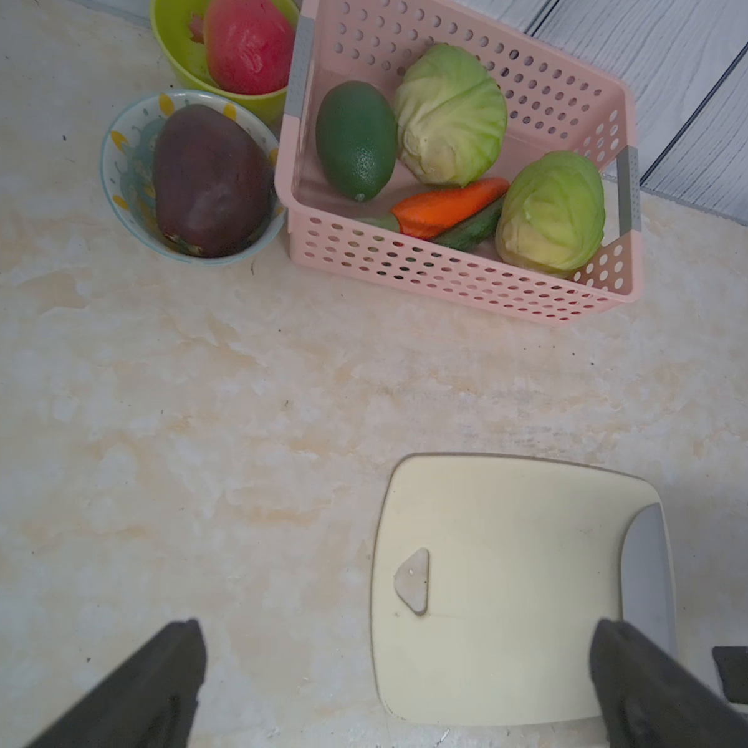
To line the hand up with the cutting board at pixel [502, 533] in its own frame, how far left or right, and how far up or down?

right 10.4 cm, then down 17.5 cm

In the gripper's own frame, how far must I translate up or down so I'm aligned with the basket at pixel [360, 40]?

up 17.4 cm

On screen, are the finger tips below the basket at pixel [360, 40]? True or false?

true

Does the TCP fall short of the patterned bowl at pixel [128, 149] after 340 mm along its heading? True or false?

false

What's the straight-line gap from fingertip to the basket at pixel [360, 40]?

42.3 cm

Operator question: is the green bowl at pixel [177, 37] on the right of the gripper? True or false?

false

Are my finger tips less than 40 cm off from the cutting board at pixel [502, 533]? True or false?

true

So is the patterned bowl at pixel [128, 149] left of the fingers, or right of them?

left

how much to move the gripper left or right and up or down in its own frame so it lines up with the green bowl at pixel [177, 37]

left 15.6 cm, then up 16.7 cm

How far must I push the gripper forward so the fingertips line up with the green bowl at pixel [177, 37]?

34.3 cm

